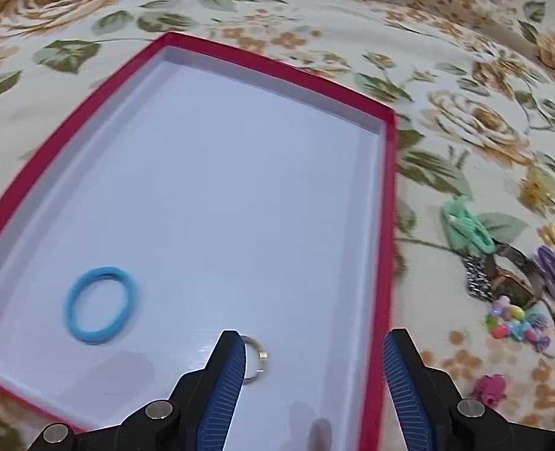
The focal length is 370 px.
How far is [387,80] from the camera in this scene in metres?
0.36

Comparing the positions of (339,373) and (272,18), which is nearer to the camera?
(339,373)

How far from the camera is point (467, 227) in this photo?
0.789 ft

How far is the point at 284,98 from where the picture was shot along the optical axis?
0.30 meters

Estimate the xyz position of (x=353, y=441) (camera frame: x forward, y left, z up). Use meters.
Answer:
(0.159, -0.036, -0.108)

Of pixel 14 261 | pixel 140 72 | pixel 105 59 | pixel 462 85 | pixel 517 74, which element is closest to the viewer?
pixel 14 261

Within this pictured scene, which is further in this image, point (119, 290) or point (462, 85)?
point (462, 85)

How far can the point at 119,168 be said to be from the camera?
8.65 inches

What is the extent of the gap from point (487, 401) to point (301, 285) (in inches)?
5.29

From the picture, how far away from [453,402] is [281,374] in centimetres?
11.1

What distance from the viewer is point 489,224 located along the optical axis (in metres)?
0.27

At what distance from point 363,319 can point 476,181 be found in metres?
0.19

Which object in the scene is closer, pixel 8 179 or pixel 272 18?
pixel 8 179

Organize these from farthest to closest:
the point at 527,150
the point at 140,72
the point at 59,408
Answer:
1. the point at 527,150
2. the point at 140,72
3. the point at 59,408

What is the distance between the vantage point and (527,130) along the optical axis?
1.270 ft

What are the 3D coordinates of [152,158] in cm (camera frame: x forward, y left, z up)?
(23.1, 8.3, 4.5)

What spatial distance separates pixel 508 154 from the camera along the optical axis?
0.34m

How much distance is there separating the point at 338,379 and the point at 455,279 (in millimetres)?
116

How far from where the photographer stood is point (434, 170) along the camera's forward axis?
0.981ft

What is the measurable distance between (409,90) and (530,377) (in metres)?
0.30

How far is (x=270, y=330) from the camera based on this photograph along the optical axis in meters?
0.18

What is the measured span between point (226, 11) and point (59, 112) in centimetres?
23.9

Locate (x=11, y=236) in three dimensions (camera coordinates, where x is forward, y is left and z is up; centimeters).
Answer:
(16.6, 14.9, -0.4)
